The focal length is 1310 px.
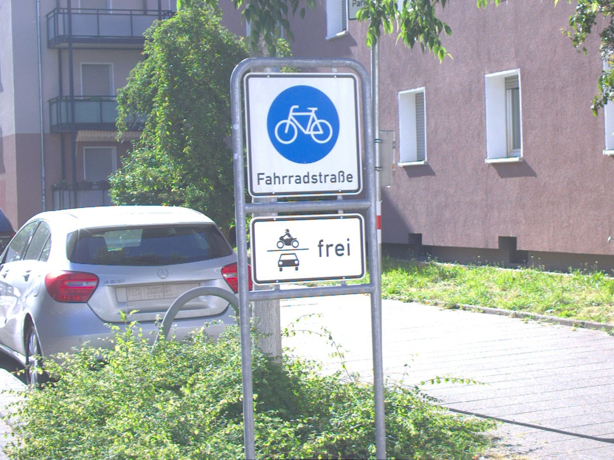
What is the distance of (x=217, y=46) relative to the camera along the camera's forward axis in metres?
26.1

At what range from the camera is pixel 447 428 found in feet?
23.5

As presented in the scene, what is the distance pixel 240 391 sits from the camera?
7.25 meters

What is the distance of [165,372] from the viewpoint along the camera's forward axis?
24.9 ft

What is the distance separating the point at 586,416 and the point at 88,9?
123 ft

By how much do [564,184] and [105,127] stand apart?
2574 cm

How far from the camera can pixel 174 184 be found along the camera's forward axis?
27795 mm

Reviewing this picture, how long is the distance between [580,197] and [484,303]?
434 centimetres

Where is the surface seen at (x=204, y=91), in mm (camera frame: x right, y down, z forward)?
(-2012, -2703, 25741)

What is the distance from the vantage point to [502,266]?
1972 cm

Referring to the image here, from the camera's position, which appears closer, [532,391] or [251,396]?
[251,396]

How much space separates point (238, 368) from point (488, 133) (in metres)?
14.6

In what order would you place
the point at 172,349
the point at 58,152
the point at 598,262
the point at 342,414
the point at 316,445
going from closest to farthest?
the point at 316,445
the point at 342,414
the point at 172,349
the point at 598,262
the point at 58,152

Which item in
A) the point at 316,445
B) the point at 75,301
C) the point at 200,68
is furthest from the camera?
the point at 200,68

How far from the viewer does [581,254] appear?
19.1 m

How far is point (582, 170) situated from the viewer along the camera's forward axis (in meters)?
19.0

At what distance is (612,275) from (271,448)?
11.2 m

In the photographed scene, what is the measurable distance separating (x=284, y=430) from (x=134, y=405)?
988mm

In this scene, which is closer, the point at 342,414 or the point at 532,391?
the point at 342,414

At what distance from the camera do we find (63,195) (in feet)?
143

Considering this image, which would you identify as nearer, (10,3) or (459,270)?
(459,270)

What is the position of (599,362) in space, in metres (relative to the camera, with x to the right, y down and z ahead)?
(2.39, 1.07, 10.73)

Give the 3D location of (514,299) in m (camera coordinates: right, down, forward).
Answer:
(2.48, 0.83, 15.75)
